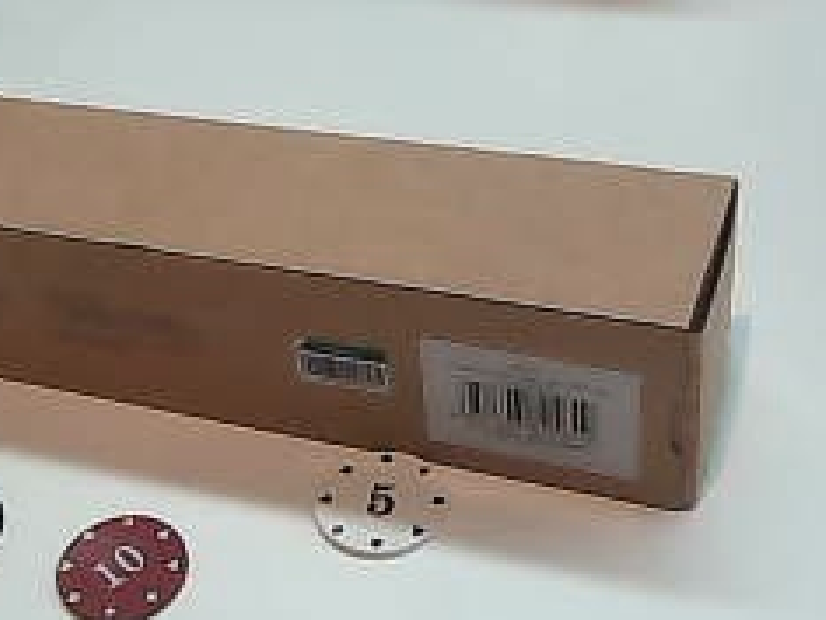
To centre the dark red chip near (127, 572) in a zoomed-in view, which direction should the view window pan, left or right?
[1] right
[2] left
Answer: 2
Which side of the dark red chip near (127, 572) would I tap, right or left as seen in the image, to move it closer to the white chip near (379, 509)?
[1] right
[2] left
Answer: 2
